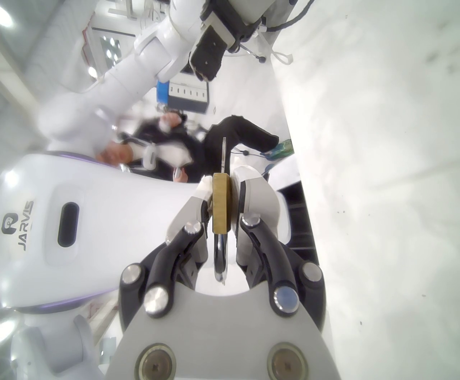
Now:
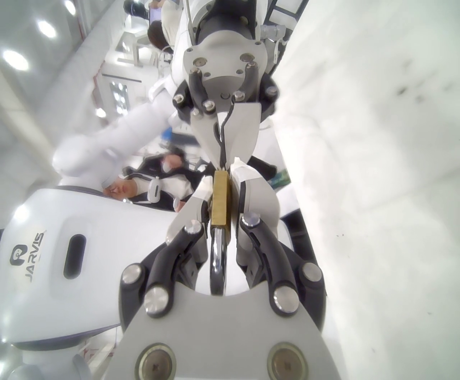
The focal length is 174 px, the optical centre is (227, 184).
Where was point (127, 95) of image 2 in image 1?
[119, 52]
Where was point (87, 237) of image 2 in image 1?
[80, 205]
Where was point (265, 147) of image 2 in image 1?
[267, 115]
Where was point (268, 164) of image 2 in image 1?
[269, 134]
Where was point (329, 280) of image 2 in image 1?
[323, 254]
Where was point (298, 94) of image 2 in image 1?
[312, 54]
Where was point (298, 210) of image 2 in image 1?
[299, 182]
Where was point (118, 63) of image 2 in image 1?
[109, 14]
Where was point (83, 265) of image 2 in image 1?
[77, 234]
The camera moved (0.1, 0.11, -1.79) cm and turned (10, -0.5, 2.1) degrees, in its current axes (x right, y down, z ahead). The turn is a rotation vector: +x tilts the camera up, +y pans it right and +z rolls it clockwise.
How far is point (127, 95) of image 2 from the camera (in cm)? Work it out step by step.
Match in image 1: (119, 52)
Lens distortion: too large to triangulate
Depth by eye ≈ 454.4 cm
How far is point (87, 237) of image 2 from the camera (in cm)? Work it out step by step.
Match in image 1: (80, 205)
Lens distortion: too large to triangulate
Depth by eye ≈ 28.7 cm
